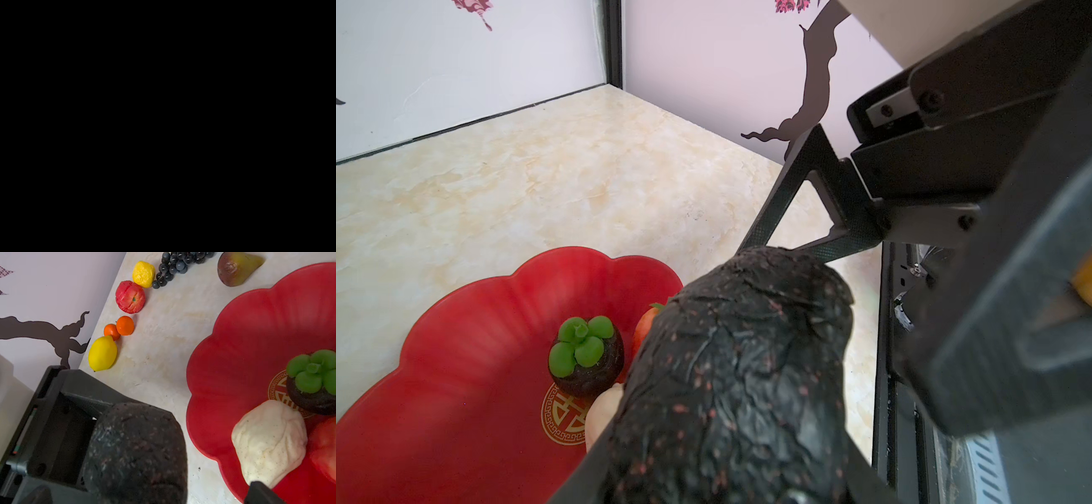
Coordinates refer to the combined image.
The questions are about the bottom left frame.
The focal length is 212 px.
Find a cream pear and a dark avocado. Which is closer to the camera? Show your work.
Cream pear: pixel (269, 443), depth: about 20.5 cm
Dark avocado: pixel (137, 456), depth: about 9.0 cm
Depths: 9.0 < 20.5
Closer: dark avocado
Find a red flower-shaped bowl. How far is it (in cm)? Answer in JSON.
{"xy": [264, 332], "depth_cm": 29.2}
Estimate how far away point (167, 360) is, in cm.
42.1
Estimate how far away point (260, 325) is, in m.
0.290
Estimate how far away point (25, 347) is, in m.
0.630
